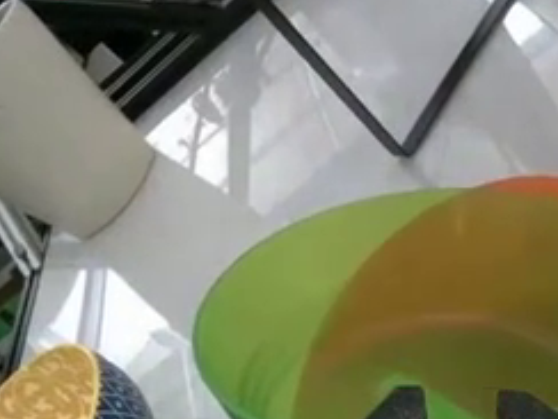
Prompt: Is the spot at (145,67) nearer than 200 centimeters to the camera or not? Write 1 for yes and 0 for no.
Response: 1

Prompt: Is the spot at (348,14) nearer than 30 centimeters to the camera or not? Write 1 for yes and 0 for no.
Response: 0

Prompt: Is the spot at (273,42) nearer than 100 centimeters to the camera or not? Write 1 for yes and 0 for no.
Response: 1

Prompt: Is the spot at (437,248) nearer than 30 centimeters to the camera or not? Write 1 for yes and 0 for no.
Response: 1

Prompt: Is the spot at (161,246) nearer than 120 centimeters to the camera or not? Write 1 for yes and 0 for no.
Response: 1

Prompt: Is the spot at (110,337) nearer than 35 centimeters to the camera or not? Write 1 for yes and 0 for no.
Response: 0

